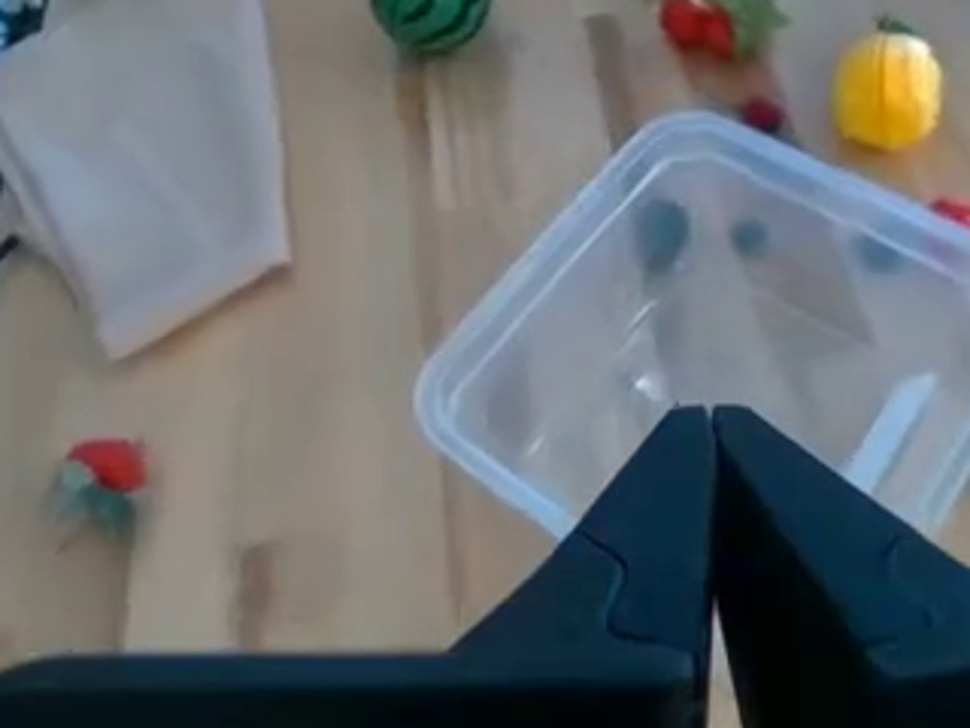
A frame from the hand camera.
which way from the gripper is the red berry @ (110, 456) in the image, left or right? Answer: Left.
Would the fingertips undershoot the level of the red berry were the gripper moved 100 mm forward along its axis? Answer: Yes.
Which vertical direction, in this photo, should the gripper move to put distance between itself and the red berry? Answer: Up.
